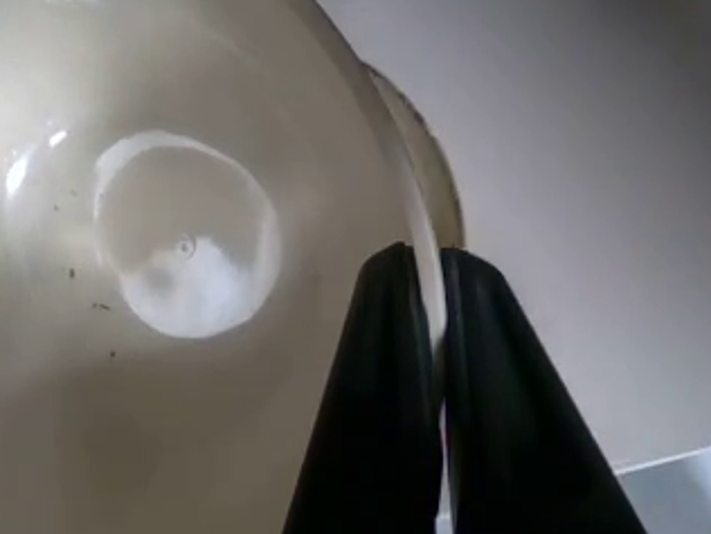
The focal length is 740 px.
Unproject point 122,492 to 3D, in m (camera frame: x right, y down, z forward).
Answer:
(-0.057, 0.055, 0.179)

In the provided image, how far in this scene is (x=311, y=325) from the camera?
174 millimetres

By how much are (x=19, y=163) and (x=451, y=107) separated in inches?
5.29

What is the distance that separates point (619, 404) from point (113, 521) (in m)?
0.14

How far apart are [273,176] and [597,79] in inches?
4.71

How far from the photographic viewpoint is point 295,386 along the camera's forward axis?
173mm

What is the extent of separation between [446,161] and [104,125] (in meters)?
0.11

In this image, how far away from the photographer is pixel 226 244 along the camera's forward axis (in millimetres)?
188

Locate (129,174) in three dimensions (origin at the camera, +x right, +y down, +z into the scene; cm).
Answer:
(-5.8, -2.3, 19.0)

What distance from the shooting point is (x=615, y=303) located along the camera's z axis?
0.21 metres

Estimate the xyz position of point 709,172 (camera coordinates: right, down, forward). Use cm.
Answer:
(10.6, -2.8, 21.6)

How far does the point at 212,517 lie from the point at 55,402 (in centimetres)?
5.3

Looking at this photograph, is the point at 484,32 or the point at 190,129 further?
the point at 484,32

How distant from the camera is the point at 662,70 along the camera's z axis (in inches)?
9.09

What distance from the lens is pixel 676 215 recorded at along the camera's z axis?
215mm

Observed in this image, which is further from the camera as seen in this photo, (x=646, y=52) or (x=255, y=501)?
(x=646, y=52)

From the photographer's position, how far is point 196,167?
18.7 cm

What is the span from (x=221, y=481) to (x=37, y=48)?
10.9 cm

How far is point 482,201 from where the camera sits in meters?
0.24

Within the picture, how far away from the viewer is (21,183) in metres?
0.19
